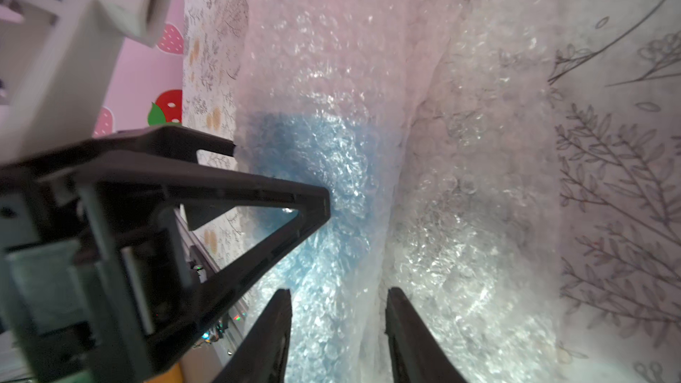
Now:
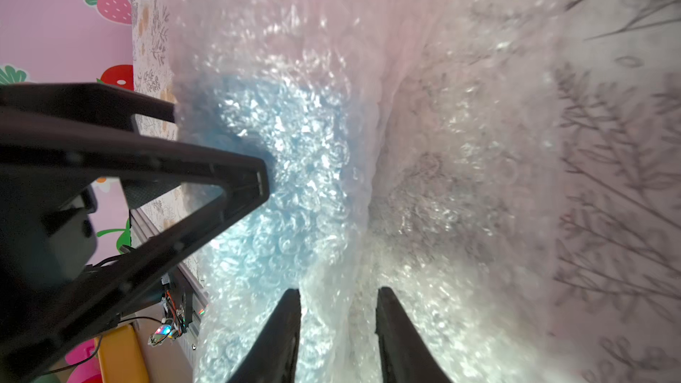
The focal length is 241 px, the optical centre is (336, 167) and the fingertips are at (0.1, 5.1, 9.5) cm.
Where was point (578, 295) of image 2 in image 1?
[610, 319]
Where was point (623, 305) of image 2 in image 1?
[654, 331]
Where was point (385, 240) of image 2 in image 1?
[409, 249]
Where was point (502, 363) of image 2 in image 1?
[524, 359]
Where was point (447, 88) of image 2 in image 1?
[459, 116]
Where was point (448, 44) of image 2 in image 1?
[458, 80]
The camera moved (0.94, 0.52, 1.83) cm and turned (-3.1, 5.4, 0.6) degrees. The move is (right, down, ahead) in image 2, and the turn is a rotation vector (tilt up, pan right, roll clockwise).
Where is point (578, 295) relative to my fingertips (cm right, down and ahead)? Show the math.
In image 1: (610, 319)
Lens distortion: small
Corrected for the turn = (610, 319) rotated by (3.1, -5.4, -0.6) degrees = (557, 286)
Shift in x = 557 - 578 = -21 px
Pixels from centre = 557 - 336 = 221 px
Depth = (focal length * move right - pixels from centre * move ahead) / shift = (241 * 0.94 - 221 * 1.83) / (-21) = (226.54 - 404.43) / (-21) = -177.89 / (-21) = 8.5 cm
Right of the camera ~ 8.6 cm
Down from the camera ~ 4.2 cm
Offset = (right, down, depth) - fingertips = (8.6, 4.2, 8.5) - (0.1, 5.1, 9.5) = (8.5, -0.9, -1.0) cm
Between the fingers? no
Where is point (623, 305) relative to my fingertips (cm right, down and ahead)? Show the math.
In image 1: (654, 331)
Lens distortion: small
Corrected for the turn = (654, 331) rotated by (3.1, -5.4, -0.6) degrees = (592, 294)
Shift in x = 592 - 623 = -31 px
Pixels from centre = 592 - 336 = 256 px
Depth = (focal length * move right - pixels from centre * move ahead) / shift = (241 * 0.94 - 256 * 1.83) / (-31) = (226.54 - 468.48) / (-31) = -241.94 / (-31) = 7.8 cm
Right of the camera ~ 9.3 cm
Down from the camera ~ 4.2 cm
Offset = (right, down, depth) - fingertips = (9.3, 4.2, 7.8) - (0.1, 5.1, 9.5) = (9.2, -0.9, -1.7) cm
Between the fingers? no
